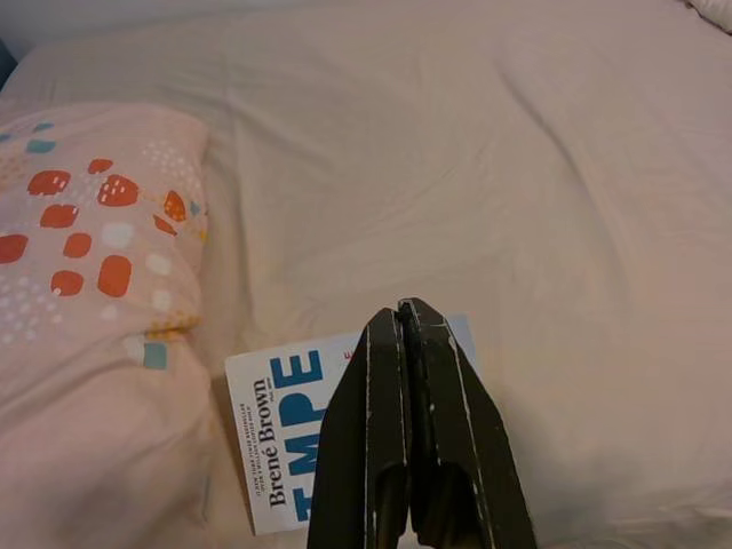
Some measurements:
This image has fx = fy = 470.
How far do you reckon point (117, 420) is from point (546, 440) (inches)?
12.7 inches
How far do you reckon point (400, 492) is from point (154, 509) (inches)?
11.7 inches
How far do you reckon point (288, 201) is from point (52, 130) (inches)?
9.7 inches
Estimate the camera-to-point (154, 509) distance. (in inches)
11.8 inches
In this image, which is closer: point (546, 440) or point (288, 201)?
point (546, 440)
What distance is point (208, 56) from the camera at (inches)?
30.3 inches
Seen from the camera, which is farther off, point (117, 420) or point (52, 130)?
point (52, 130)
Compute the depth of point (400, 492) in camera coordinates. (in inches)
2.7 inches
